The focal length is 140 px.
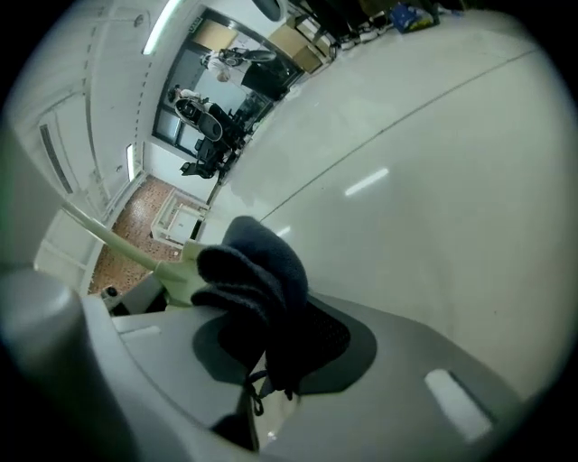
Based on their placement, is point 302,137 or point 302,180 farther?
point 302,137

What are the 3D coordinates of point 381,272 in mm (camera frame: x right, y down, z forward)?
(62, 31, 79)

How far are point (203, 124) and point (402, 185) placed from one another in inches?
92.02

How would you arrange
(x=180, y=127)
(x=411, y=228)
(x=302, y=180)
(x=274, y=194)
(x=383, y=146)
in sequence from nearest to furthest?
(x=411, y=228) < (x=383, y=146) < (x=302, y=180) < (x=274, y=194) < (x=180, y=127)

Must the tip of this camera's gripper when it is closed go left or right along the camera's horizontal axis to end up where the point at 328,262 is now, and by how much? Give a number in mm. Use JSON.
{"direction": "right", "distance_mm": 41}

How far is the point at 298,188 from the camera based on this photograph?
0.201 metres

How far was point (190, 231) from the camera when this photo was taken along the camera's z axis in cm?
333.4

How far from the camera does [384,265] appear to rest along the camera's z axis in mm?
79

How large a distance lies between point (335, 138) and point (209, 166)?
309.6cm

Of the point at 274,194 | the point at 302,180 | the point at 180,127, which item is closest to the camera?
the point at 302,180

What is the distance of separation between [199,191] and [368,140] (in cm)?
524.4

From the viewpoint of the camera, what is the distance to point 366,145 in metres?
0.128

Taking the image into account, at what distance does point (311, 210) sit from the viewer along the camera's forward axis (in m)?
0.160

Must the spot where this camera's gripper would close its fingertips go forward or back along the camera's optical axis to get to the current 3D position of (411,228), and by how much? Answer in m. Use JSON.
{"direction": "back", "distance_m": 0.034}

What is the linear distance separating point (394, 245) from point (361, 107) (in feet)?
0.717

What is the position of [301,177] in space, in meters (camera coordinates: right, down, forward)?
(0.019, -0.077, 0.207)

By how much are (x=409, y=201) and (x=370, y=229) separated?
3.6 cm

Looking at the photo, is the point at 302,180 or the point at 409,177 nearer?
the point at 409,177

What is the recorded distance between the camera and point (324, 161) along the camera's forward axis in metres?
0.177

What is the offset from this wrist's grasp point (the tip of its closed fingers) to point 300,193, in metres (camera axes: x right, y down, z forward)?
(0.023, -0.099, 0.085)

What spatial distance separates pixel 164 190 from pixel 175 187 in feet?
1.399

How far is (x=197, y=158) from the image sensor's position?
3.280 meters

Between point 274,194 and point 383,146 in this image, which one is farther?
point 274,194

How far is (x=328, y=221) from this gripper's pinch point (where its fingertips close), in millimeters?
78

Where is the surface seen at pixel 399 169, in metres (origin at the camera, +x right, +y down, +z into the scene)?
(0.092, -0.047, 0.091)

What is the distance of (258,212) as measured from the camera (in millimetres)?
286

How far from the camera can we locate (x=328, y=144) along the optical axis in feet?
0.614
